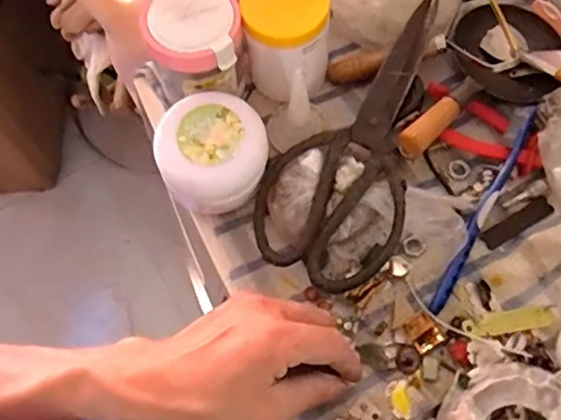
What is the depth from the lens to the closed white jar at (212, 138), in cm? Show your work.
Edge pixels: (210, 91), (210, 214)
True size across the view ≈ 9.6 cm
Size in the image = 214 - 91 = 123 px
Focal length ≈ 580 px
Distance = focal length · true size / size in the image = 580 · 9.6 / 123 = 45.3 cm
